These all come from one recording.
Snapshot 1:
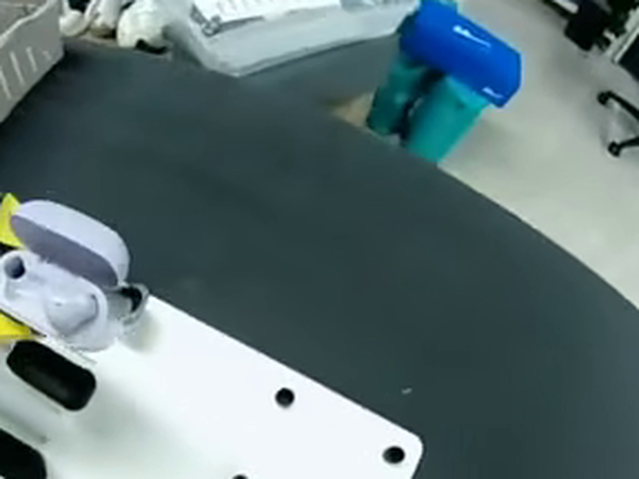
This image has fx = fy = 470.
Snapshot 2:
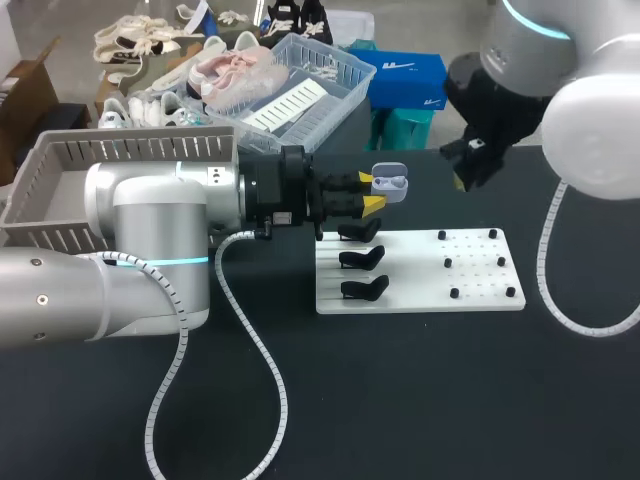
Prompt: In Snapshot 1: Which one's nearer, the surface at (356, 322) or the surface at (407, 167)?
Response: the surface at (356, 322)

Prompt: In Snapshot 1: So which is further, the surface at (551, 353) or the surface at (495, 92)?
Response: the surface at (495, 92)

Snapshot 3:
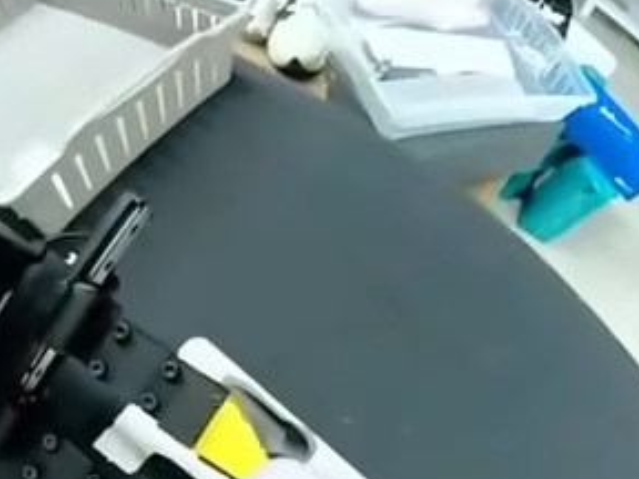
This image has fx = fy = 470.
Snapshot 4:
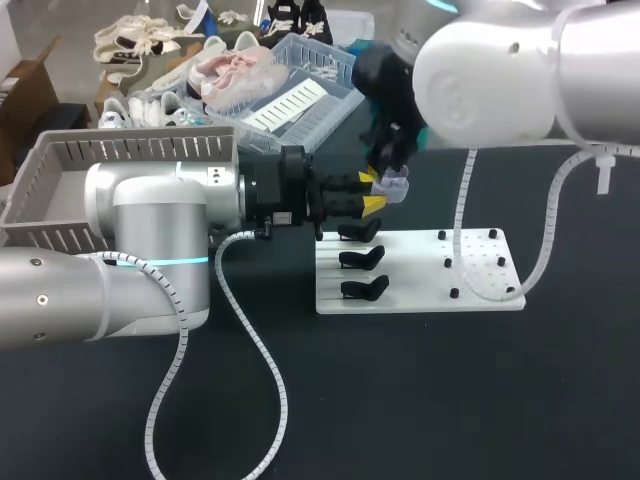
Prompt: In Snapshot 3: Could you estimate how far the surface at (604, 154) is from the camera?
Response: approximately 1.046 m

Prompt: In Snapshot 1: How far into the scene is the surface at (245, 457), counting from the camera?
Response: approximately 0.258 m

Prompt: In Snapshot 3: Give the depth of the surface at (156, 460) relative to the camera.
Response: approximately 0.220 m

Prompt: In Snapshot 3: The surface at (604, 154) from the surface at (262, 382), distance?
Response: approximately 1.142 m

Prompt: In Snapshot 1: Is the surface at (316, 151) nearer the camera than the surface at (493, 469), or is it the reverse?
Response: the surface at (493, 469)

